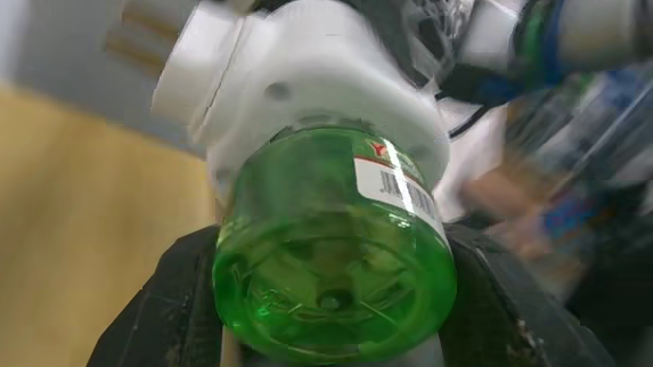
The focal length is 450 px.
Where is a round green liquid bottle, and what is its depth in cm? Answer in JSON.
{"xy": [335, 269], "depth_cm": 7.6}
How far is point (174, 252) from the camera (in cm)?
8.4
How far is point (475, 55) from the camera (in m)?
0.274
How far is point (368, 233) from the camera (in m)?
0.072
